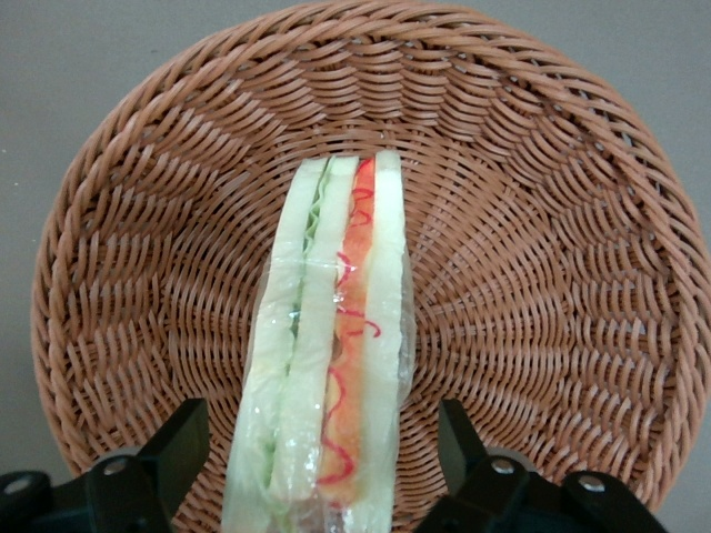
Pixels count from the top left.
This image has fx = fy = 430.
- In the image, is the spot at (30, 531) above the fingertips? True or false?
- false
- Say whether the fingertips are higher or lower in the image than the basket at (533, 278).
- lower
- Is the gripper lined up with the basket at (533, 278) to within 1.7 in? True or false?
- false
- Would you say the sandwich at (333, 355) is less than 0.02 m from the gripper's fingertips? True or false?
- false
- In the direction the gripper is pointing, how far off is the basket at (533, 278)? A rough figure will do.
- 6 cm
